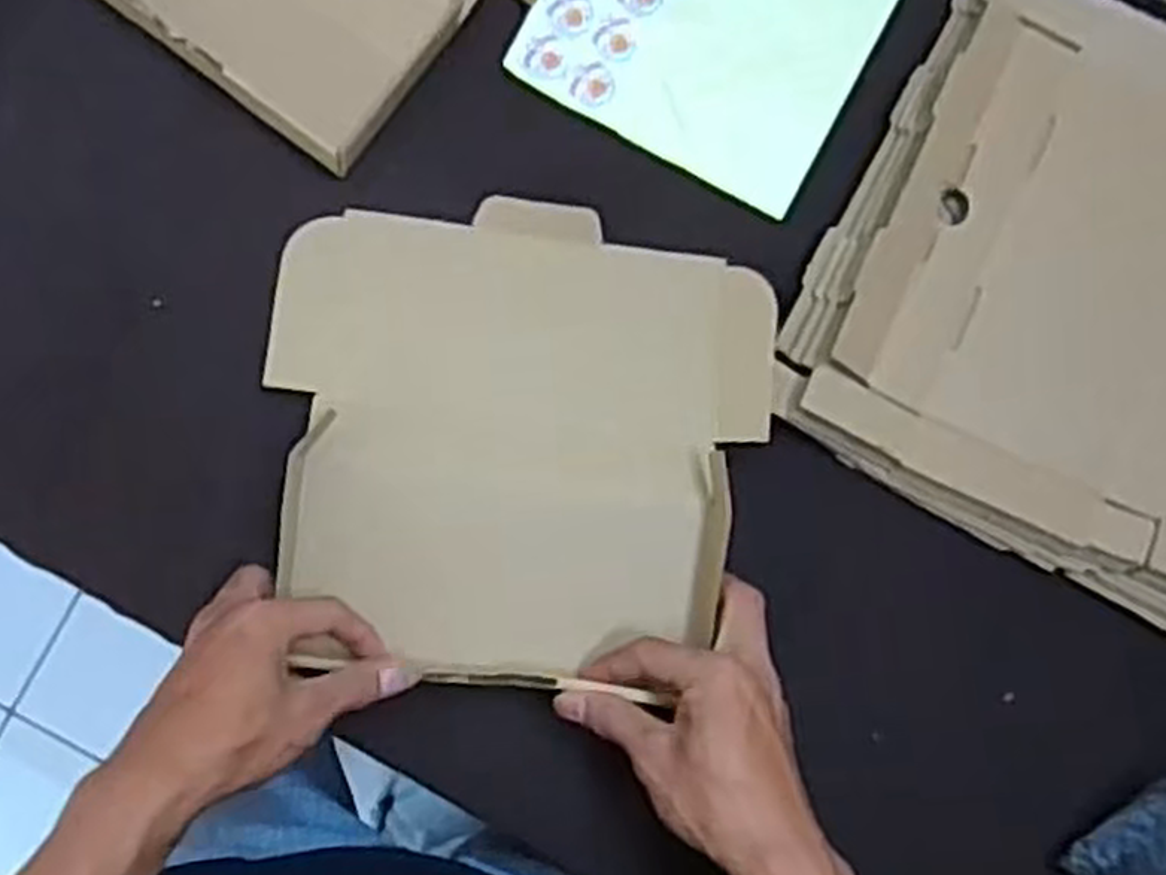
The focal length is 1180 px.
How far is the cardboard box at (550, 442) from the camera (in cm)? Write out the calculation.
Opposite edges: (263, 385), (774, 385)
Real span: about 24.9 cm
Apparent span = 774 - 263 = 511 px
Depth = focal length * real span / apparent span = 1180 * 24.9 / 511 = 57.5 cm
